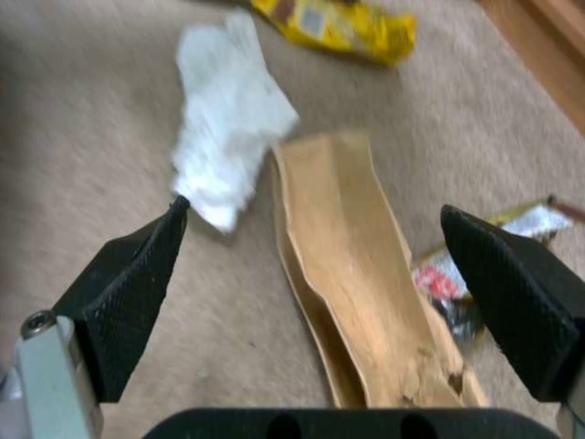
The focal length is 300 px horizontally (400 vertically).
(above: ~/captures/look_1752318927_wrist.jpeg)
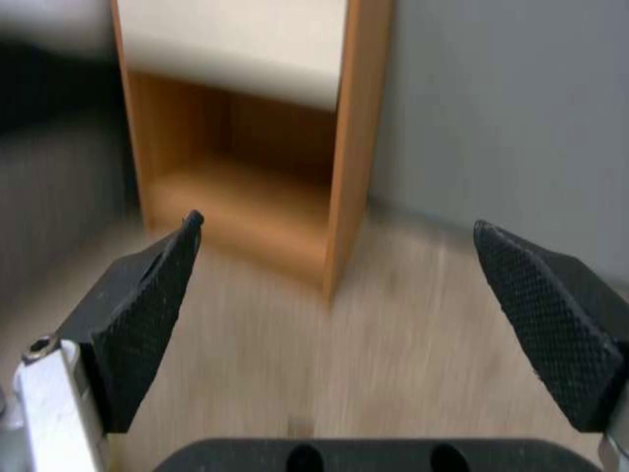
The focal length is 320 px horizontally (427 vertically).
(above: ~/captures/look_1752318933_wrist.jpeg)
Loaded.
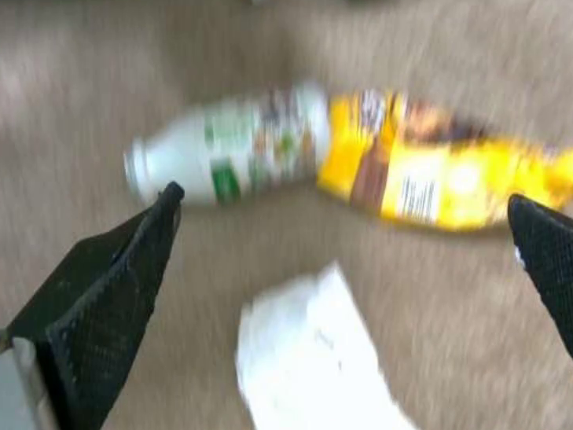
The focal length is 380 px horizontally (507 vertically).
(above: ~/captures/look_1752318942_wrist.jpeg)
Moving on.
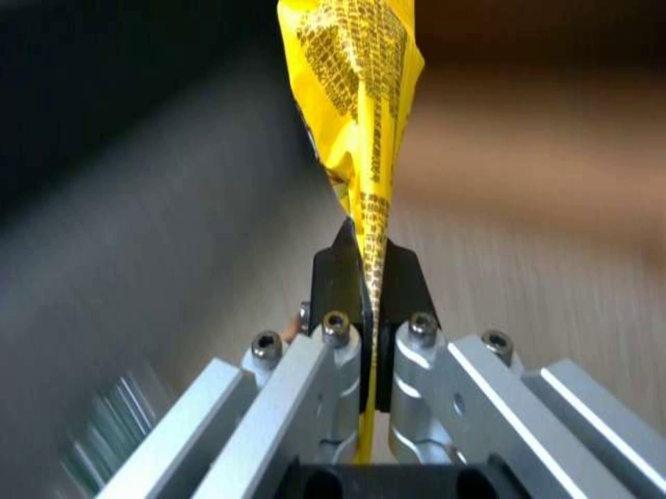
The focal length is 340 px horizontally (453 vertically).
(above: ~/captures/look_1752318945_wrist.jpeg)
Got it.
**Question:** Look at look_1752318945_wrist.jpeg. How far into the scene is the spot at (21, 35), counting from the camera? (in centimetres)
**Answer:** 22.6

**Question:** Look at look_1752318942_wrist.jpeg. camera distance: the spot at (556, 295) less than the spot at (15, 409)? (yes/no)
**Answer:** no

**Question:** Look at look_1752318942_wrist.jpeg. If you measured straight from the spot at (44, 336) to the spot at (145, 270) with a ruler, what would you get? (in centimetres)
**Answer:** 3.1

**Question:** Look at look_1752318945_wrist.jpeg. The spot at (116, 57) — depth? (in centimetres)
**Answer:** 27.3

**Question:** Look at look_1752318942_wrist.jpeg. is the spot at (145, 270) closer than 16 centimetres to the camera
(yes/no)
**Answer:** yes

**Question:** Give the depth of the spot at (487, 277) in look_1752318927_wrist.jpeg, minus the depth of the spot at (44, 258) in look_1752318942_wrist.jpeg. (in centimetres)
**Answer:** -21.1

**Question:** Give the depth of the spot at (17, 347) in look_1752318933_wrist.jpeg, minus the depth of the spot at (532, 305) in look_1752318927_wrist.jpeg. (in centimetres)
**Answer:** 30.5

